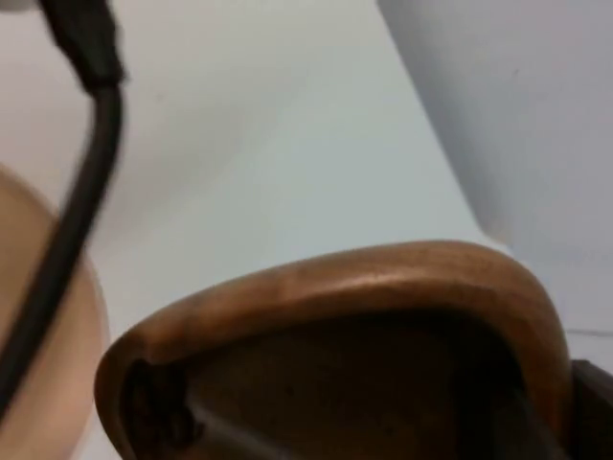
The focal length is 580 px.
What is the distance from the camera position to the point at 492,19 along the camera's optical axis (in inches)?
18.89

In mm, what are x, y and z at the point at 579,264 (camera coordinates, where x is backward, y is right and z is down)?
(-578, 269, 17)

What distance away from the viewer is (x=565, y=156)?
515 mm

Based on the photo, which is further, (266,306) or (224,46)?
(224,46)

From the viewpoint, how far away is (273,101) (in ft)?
1.408

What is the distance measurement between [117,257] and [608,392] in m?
0.303

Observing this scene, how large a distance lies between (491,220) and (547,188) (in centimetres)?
7.8

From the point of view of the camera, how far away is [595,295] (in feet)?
1.937

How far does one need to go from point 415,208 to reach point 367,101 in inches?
4.08

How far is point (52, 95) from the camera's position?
0.335 meters

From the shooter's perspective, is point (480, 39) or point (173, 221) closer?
point (173, 221)

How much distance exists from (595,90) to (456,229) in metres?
0.163

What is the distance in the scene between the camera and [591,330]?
624 millimetres

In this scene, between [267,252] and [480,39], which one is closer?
[267,252]

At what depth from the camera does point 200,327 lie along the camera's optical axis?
0.335 ft

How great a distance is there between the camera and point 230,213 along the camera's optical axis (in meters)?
0.403

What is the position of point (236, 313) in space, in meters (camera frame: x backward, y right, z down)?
(-0.100, -0.012, 0.012)
